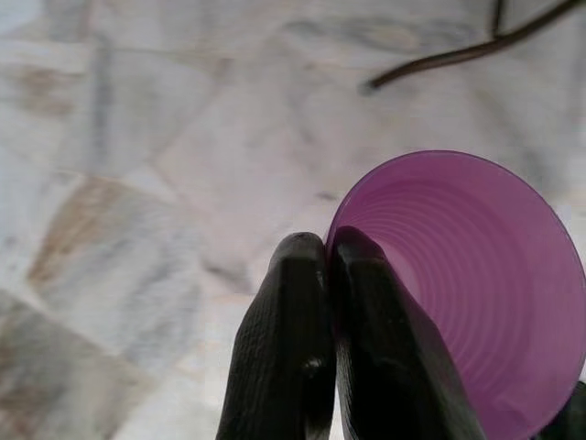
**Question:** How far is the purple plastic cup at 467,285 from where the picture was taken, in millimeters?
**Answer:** roughly 130 millimeters

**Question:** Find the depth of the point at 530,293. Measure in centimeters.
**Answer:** roughly 11.4 centimeters

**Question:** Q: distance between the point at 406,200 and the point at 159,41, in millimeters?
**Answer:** roughly 870 millimeters

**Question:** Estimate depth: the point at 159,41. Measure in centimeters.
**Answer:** roughly 83.0 centimeters

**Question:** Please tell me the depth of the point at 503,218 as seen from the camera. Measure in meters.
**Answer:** roughly 0.116 meters

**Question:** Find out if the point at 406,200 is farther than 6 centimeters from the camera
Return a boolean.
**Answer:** true

